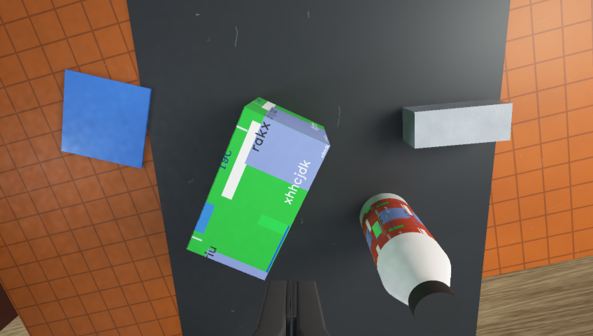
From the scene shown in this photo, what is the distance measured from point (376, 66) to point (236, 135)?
15.3cm

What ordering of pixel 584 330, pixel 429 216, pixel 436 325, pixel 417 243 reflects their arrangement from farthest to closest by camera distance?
pixel 584 330, pixel 429 216, pixel 417 243, pixel 436 325

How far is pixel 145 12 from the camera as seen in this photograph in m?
0.316

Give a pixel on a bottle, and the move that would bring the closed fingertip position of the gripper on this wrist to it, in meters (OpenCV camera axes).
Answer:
[410, 262], offset (0.082, 0.014, 0.099)

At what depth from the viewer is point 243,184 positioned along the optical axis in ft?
0.868

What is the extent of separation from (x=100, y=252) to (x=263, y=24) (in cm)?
29.5

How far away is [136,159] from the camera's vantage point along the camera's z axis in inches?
13.78

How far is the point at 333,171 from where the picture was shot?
353mm

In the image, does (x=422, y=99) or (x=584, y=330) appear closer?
(x=422, y=99)

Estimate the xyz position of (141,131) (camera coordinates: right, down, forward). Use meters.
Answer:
(-0.151, -0.035, 0.343)

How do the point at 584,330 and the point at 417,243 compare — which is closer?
the point at 417,243

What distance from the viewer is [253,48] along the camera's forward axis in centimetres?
32.3

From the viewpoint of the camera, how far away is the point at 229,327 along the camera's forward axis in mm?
406

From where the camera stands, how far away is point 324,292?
1.283ft

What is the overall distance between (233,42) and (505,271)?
0.368 metres

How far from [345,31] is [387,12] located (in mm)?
39

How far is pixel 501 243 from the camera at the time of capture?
0.372 meters

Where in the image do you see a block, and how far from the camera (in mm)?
[456, 123], 300 mm

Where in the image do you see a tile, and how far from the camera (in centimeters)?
[105,118], 34.0 centimeters

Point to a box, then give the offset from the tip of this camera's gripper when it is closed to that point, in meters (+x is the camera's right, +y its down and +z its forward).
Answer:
(259,187), offset (-0.026, -0.037, 0.117)

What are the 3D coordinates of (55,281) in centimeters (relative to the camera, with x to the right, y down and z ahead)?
(-27.0, 12.7, 39.5)
